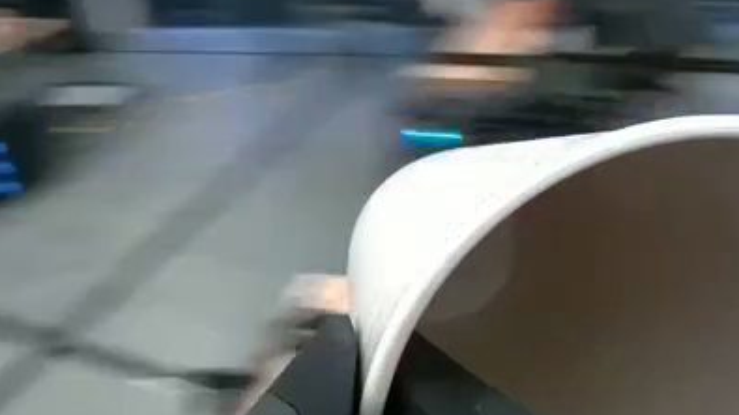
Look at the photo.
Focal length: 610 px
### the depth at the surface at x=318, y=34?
Approx. 476.3 cm

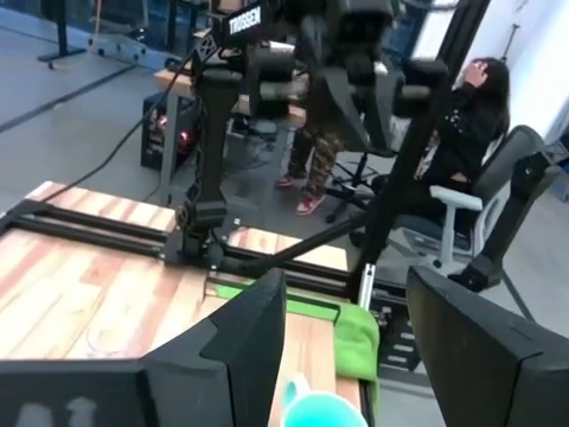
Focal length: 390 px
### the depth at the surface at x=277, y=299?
Approx. 8.8 cm

